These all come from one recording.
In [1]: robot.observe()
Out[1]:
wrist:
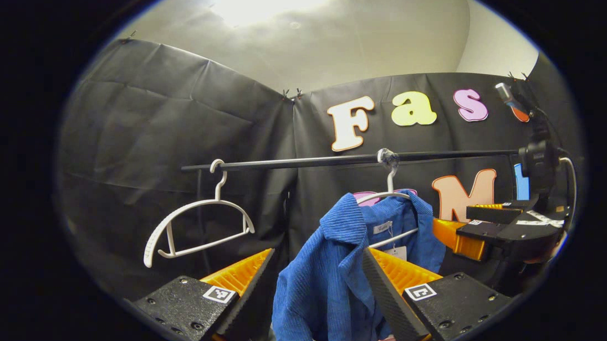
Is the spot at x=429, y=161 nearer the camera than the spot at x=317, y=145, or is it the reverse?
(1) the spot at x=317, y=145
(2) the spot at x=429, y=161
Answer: (2) the spot at x=429, y=161
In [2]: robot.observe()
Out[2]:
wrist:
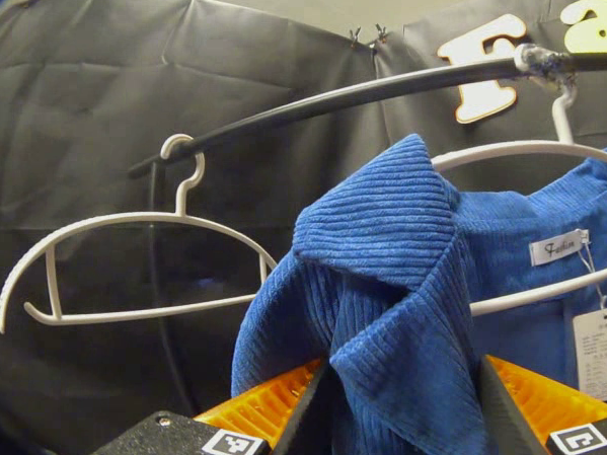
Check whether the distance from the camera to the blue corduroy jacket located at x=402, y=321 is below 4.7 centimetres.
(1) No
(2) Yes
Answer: (1) No
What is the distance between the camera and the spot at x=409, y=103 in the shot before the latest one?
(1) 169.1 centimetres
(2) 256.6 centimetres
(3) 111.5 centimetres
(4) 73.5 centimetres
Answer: (4) 73.5 centimetres
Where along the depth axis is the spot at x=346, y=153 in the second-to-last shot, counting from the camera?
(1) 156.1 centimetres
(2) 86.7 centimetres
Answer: (2) 86.7 centimetres
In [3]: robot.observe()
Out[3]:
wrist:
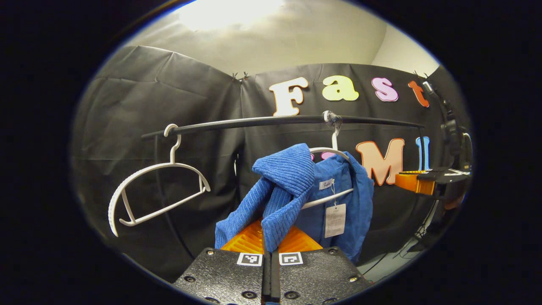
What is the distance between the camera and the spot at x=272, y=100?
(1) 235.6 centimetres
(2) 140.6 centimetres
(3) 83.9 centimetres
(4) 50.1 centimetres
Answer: (3) 83.9 centimetres
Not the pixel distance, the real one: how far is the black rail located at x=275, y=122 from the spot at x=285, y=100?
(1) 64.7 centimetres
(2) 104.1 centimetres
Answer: (1) 64.7 centimetres
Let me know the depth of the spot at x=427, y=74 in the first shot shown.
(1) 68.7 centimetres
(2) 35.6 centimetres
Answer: (1) 68.7 centimetres
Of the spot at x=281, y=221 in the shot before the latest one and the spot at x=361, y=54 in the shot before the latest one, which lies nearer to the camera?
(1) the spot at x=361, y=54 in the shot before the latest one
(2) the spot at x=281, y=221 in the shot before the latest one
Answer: (2) the spot at x=281, y=221 in the shot before the latest one
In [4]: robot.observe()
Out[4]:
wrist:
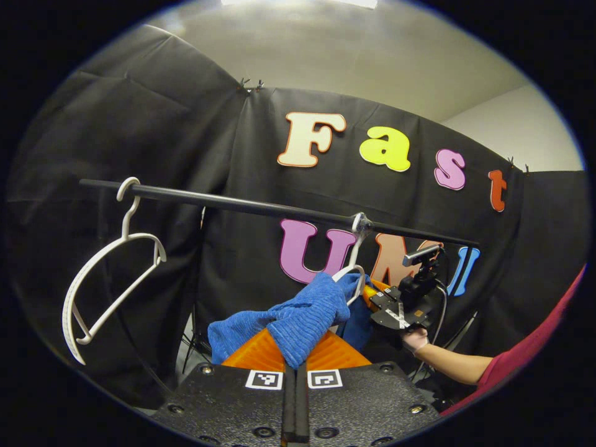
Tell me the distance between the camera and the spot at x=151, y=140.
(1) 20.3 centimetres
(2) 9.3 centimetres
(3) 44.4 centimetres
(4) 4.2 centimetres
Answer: (3) 44.4 centimetres
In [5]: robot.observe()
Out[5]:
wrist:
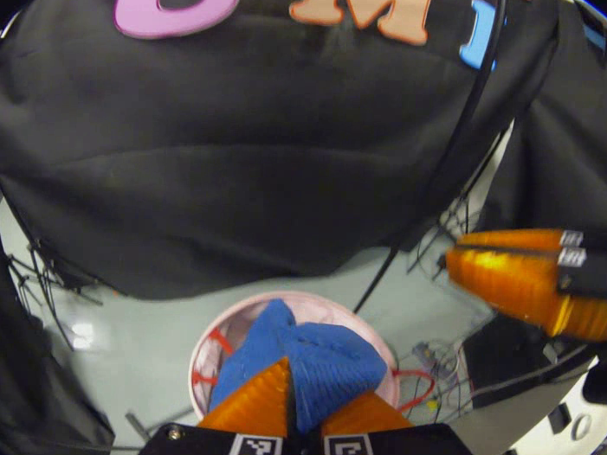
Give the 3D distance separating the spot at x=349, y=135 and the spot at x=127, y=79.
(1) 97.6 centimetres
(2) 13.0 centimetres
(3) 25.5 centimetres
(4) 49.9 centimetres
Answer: (4) 49.9 centimetres
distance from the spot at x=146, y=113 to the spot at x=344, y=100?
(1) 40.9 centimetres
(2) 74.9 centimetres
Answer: (1) 40.9 centimetres
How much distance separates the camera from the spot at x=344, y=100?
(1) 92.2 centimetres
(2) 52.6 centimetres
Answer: (2) 52.6 centimetres
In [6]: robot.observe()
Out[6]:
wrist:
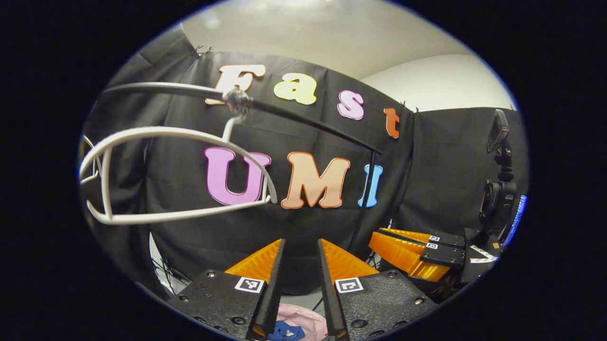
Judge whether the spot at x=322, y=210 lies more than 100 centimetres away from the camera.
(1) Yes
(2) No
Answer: (2) No
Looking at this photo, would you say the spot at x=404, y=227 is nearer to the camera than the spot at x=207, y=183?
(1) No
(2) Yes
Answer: (1) No
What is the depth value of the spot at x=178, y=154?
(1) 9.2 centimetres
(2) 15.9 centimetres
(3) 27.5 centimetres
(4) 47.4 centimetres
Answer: (4) 47.4 centimetres
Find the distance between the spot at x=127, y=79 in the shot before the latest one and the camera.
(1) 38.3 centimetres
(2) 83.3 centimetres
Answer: (1) 38.3 centimetres
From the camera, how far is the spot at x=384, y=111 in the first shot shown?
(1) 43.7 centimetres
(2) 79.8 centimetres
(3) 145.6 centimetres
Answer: (2) 79.8 centimetres
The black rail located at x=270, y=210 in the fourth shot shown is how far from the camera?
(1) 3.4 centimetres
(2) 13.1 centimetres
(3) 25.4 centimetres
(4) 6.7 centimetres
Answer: (3) 25.4 centimetres
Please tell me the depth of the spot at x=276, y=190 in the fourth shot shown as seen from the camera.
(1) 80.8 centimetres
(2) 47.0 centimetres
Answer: (1) 80.8 centimetres
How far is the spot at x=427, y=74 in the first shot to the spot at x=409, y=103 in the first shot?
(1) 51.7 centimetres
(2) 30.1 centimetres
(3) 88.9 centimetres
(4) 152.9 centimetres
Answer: (2) 30.1 centimetres
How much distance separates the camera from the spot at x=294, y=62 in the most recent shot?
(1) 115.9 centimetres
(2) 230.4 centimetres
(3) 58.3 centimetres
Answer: (3) 58.3 centimetres
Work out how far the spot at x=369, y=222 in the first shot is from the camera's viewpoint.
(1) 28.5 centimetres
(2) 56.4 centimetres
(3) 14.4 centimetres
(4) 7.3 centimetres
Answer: (1) 28.5 centimetres
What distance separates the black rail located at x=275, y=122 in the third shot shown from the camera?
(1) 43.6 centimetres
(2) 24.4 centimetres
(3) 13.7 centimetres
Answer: (2) 24.4 centimetres
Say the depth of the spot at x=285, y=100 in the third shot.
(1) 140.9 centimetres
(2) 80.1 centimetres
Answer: (2) 80.1 centimetres
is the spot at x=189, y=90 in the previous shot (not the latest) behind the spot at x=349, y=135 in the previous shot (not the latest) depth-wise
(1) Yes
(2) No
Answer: (2) No
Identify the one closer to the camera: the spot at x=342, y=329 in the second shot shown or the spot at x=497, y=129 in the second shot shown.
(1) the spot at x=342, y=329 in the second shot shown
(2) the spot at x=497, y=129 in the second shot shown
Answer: (1) the spot at x=342, y=329 in the second shot shown
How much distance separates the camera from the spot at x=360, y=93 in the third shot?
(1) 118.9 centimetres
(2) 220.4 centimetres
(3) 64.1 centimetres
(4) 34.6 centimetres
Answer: (3) 64.1 centimetres
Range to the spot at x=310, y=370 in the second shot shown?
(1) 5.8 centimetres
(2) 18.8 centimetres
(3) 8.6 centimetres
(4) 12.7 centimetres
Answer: (4) 12.7 centimetres
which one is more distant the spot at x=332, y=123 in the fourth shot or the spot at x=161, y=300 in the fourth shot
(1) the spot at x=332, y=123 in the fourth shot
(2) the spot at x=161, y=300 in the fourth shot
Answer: (1) the spot at x=332, y=123 in the fourth shot
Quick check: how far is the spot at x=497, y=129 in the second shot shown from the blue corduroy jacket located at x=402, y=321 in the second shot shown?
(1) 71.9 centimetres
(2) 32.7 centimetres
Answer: (1) 71.9 centimetres
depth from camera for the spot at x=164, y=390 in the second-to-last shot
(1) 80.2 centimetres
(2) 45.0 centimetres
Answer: (1) 80.2 centimetres
